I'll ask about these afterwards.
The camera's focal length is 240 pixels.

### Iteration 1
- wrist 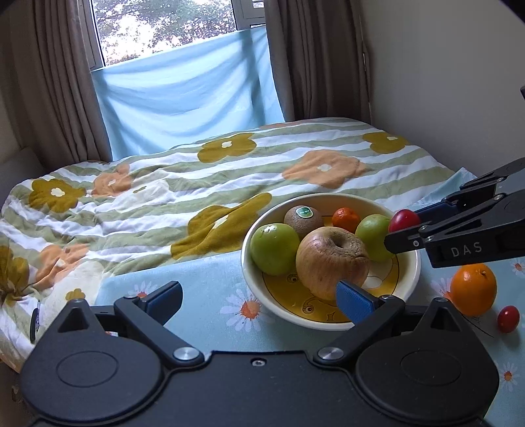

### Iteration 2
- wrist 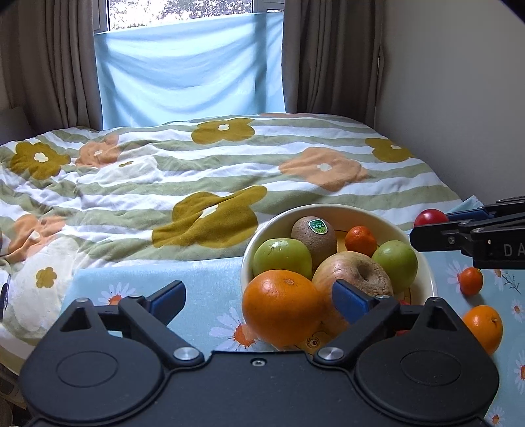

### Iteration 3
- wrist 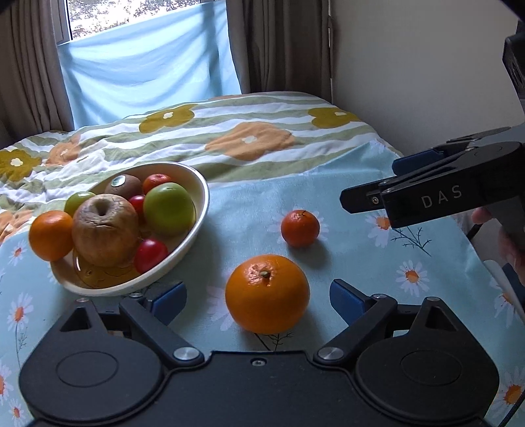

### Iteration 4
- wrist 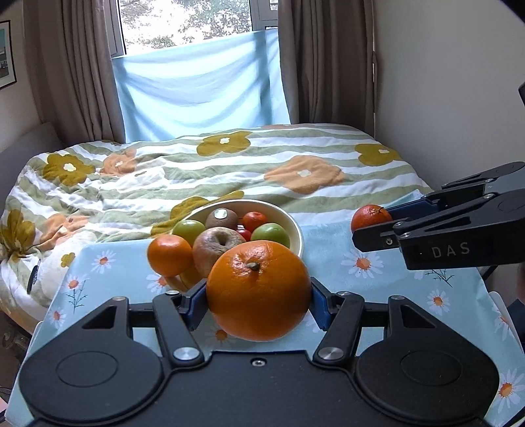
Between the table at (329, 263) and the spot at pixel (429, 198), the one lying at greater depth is the table at (329, 263).
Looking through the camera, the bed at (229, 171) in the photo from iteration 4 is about 938 millimetres away.
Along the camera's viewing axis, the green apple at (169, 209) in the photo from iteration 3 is 223 millimetres out.
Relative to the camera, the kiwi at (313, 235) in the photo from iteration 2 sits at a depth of 243 millimetres.
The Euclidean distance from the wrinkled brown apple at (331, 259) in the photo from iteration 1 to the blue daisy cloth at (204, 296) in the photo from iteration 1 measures 155 millimetres.
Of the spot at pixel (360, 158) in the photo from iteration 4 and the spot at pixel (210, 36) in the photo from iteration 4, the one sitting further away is the spot at pixel (210, 36) in the photo from iteration 4.
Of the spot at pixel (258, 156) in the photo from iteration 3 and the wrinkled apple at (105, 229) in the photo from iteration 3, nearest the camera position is the wrinkled apple at (105, 229) in the photo from iteration 3.
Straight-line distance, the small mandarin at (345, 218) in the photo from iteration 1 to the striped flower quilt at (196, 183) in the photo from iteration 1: 688 millimetres.
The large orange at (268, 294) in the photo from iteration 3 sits 154 millimetres from the camera.
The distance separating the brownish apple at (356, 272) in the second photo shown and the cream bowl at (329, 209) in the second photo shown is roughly 123 millimetres.
